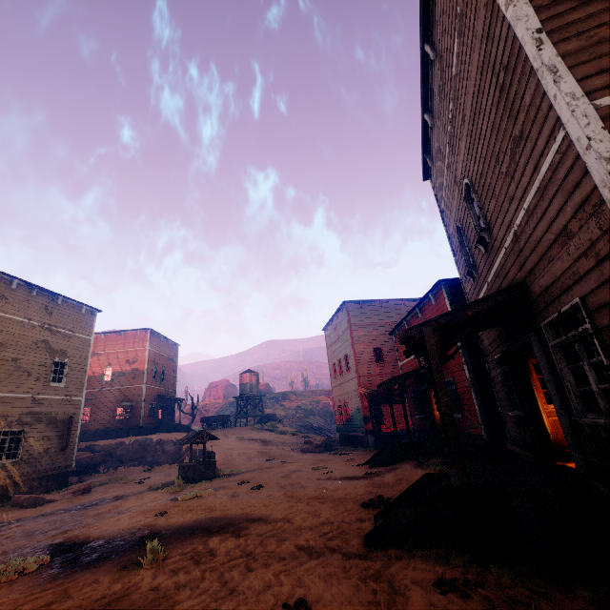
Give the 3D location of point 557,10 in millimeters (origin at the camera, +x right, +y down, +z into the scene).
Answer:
(3038, -3555, 3676)

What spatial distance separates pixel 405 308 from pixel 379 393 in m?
8.41

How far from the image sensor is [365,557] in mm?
5180

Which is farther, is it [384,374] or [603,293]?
[384,374]

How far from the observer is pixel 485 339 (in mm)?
9211

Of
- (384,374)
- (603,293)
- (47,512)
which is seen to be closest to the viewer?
(603,293)

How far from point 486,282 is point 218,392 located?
222ft

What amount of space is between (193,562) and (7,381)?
16.6 m

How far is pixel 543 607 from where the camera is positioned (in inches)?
137

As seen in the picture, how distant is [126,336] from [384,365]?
91.8 feet

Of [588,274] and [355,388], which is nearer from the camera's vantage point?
[588,274]

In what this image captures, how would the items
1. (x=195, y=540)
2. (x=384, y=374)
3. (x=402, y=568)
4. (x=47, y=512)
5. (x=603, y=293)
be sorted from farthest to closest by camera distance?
(x=384, y=374)
(x=47, y=512)
(x=195, y=540)
(x=402, y=568)
(x=603, y=293)

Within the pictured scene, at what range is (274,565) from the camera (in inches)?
205

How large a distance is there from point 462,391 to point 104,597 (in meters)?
11.8

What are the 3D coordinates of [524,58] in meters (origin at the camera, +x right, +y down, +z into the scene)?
(2.81, -3.15, 3.90)

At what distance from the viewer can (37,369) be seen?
1725 cm

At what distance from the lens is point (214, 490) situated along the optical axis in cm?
1201

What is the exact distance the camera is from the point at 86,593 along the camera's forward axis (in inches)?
195

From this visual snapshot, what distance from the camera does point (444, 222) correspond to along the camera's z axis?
1146cm

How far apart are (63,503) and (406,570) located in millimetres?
15265

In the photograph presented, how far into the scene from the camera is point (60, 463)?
17.7 m

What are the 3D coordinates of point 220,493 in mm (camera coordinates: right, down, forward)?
(-3124, 6972, 11297)

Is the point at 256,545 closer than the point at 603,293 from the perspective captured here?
No
